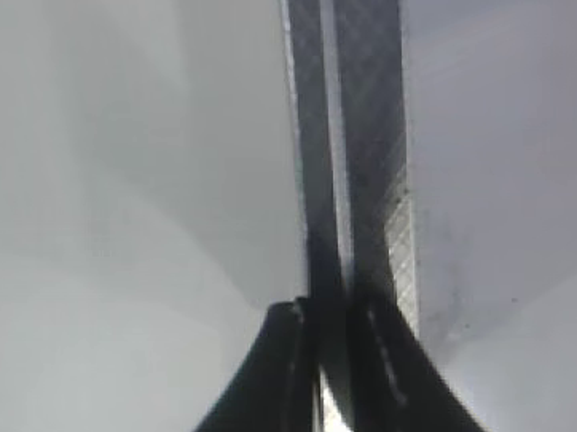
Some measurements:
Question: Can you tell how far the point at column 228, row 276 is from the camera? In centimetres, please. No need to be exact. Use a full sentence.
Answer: From the lens, the point at column 228, row 276 is about 15 centimetres away.

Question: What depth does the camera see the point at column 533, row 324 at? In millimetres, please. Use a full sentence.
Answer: Looking through the camera, the point at column 533, row 324 is about 147 millimetres away.

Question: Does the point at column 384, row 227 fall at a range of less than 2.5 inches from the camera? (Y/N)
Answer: N

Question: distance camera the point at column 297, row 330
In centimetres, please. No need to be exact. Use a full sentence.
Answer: From the viewpoint of this photo, the point at column 297, row 330 is 11 centimetres away.

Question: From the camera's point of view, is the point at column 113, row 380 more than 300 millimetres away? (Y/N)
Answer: N

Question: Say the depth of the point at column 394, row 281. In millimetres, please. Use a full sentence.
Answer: The point at column 394, row 281 lies at roughly 136 millimetres from the camera.

